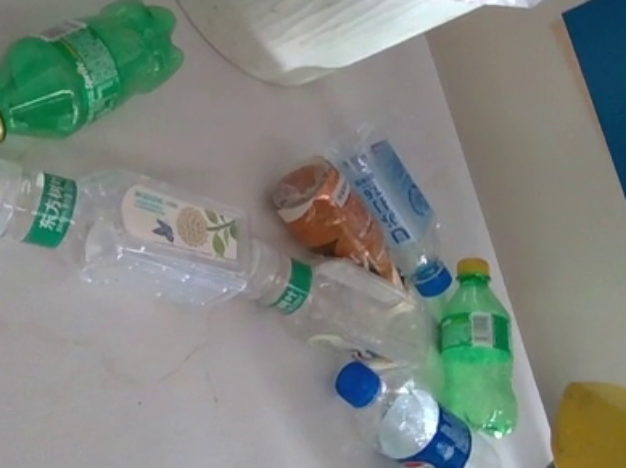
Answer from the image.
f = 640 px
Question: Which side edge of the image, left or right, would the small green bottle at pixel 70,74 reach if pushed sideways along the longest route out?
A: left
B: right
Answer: B

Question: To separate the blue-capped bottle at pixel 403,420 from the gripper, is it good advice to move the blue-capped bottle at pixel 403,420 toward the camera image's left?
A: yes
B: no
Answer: B

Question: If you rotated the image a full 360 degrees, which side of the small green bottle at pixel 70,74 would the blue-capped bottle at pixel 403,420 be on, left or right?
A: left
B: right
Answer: B

